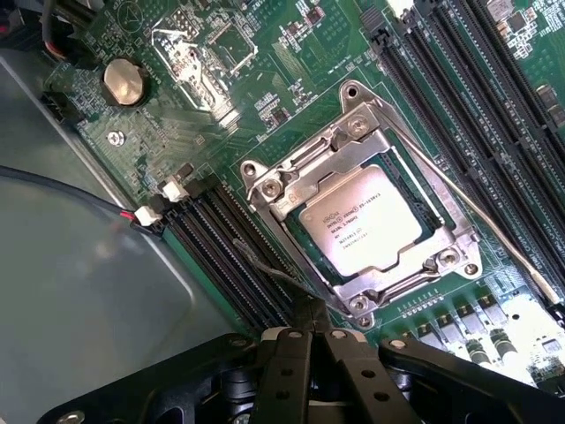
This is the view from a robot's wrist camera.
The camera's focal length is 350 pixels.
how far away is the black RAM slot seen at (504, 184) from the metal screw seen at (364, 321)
roughly 0.090m
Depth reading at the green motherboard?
roughly 0.152m
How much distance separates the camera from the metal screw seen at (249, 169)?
roughly 0.164m
